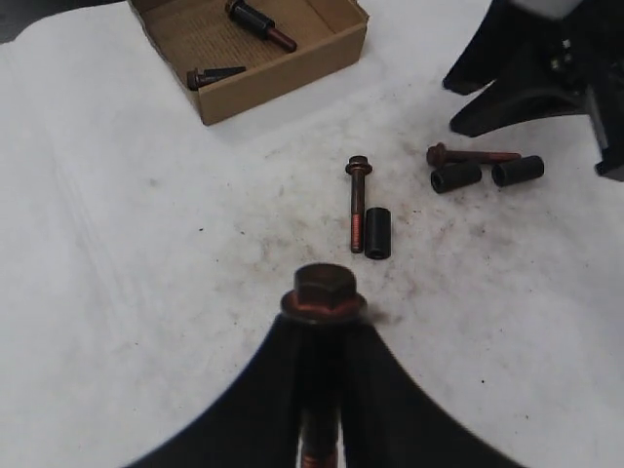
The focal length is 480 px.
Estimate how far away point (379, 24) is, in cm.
45.0
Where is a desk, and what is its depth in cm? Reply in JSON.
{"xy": [147, 293], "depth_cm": 31.8}
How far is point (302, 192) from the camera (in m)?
0.361
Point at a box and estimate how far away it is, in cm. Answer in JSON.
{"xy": [284, 73], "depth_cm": 38.2}
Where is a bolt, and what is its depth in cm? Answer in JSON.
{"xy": [322, 293], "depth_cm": 11.0}
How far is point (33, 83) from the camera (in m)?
0.394
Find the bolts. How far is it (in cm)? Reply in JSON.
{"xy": [358, 200], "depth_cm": 34.9}
